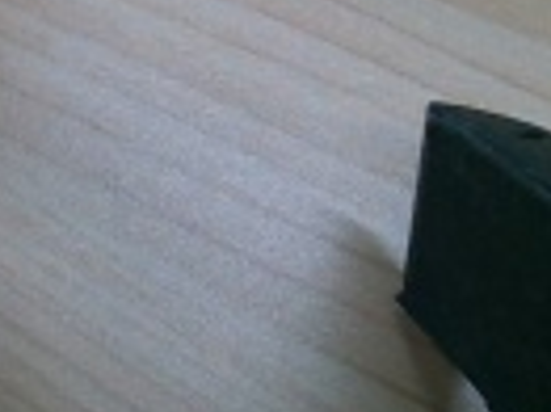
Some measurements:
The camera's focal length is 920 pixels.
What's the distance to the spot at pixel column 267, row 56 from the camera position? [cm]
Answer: 12.7 cm
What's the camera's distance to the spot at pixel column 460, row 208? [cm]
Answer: 9.1 cm
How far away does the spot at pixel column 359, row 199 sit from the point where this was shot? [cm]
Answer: 12.1 cm
